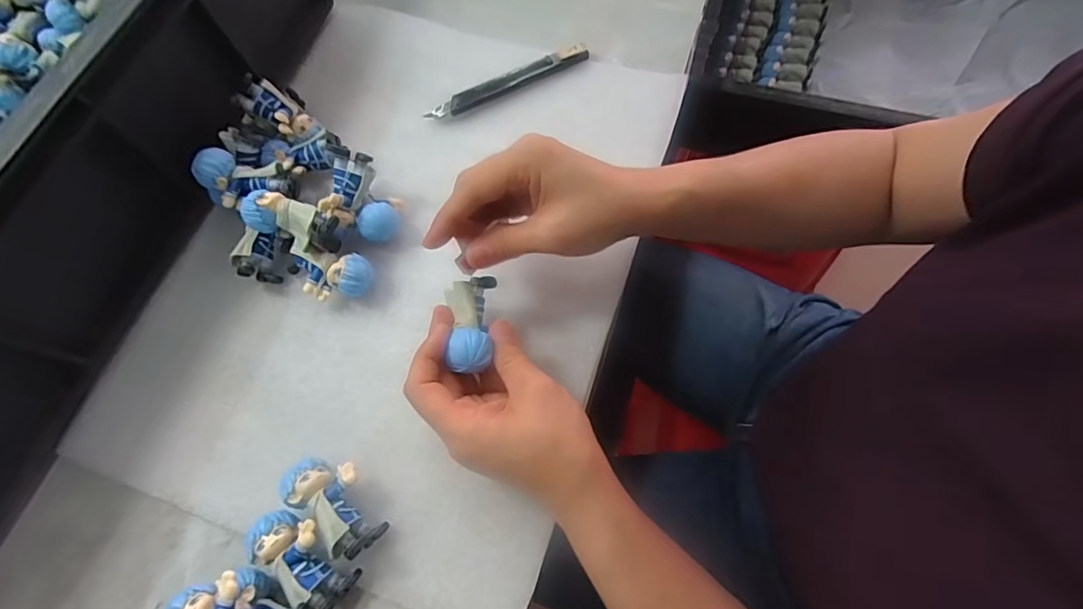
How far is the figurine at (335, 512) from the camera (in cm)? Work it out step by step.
Endpoints: (300, 460), (368, 547)
True size: about 6.2 cm
Size in pixels = sqrt((368 - 300)^2 + (547 - 460)^2) = 110 px
Focal length: about 500 px
Depth = focal length * true size / size in pixels = 500 * 6.2 / 110 = 28.2 cm
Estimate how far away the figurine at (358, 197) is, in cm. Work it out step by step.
Endpoints: (364, 152), (364, 240)
True size: about 6.1 cm
Size in pixels = 240 - 152 = 88 px
Depth = focal length * true size / size in pixels = 500 * 6.1 / 88 = 34.7 cm
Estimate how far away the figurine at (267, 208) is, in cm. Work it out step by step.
Endpoints: (239, 205), (336, 233)
True size: about 6.6 cm
Size in pixels = sqrt((336 - 239)^2 + (233 - 205)^2) = 101 px
Depth = focal length * true size / size in pixels = 500 * 6.6 / 101 = 32.7 cm
